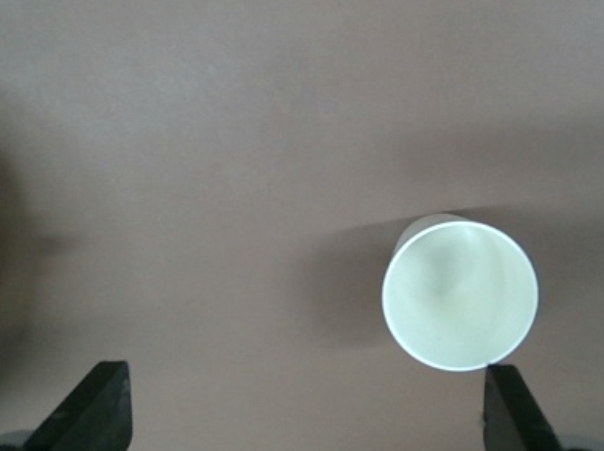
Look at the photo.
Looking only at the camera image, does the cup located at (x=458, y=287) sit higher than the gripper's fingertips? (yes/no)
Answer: Yes.
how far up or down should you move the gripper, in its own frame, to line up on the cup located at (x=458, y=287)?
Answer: Down 3.1 cm.
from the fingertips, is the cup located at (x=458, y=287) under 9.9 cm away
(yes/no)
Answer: No.
